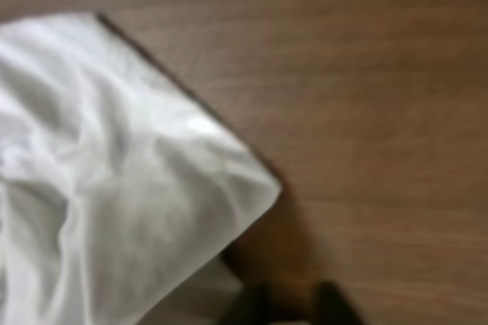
Measure the gap from the fingertips to the white cloth at x=83, y=188. [m] Return JSON. -> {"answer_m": 0.189}
